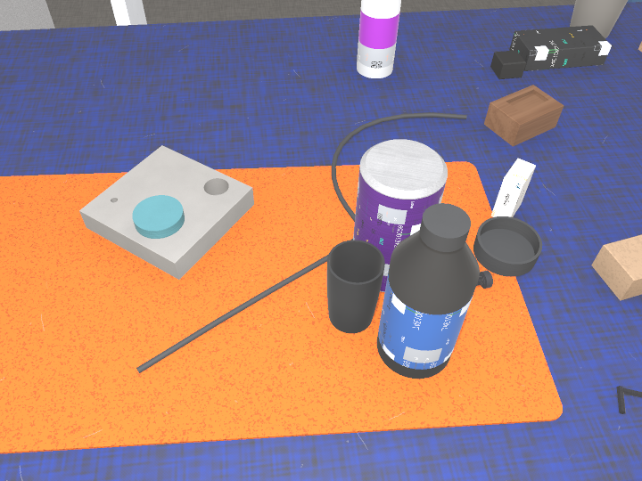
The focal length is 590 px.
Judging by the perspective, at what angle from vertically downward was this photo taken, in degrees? 41
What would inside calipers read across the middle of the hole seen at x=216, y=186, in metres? 0.024
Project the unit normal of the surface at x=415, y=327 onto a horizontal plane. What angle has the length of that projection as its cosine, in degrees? 0
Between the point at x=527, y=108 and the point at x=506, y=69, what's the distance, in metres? 0.094
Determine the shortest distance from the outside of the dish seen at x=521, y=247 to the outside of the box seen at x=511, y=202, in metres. 0.008
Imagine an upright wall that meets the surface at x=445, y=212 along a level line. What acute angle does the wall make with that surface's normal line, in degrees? 0
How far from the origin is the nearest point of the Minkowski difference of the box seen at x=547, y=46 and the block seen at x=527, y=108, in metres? 0.075
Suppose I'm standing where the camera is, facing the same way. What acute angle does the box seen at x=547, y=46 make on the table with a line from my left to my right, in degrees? 10
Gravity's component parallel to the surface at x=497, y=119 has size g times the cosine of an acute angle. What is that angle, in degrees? 0
